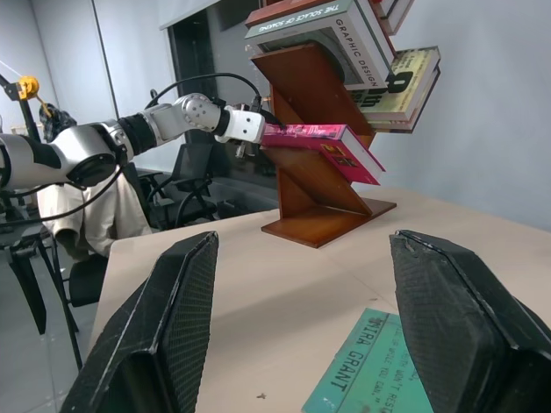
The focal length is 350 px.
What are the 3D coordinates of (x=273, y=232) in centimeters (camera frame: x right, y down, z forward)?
(-0.4, 5.5, 73.0)

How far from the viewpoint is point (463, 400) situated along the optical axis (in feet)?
0.210

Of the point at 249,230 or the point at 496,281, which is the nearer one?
the point at 496,281

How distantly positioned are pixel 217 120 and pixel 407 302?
0.534 metres

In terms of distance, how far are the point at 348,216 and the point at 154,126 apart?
0.449m

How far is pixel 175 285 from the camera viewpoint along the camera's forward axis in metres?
0.070

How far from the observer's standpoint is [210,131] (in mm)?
589

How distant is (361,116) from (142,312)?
27.02 inches

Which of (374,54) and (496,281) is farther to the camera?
(374,54)

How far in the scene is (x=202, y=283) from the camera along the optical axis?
84mm

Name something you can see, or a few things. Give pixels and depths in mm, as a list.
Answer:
- teal book (373, 377): 315 mm
- shelved grey book (333, 35): 545 mm

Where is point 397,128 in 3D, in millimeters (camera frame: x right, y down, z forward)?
(241, -154, 680)

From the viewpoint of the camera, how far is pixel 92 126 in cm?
44.9

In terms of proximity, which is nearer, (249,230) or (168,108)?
(168,108)

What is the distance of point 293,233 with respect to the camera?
2.307 feet

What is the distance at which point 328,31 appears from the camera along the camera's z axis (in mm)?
542

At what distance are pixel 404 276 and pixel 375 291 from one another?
1.384 ft

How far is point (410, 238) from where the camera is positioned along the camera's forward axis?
0.091m
